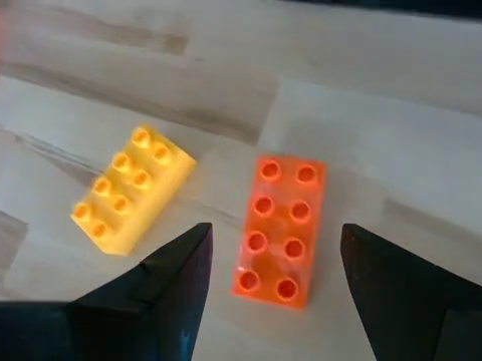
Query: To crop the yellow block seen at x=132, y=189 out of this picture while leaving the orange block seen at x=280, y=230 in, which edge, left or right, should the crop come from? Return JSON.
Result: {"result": "left"}
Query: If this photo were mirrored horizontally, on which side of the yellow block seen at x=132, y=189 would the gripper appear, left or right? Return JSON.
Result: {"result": "left"}
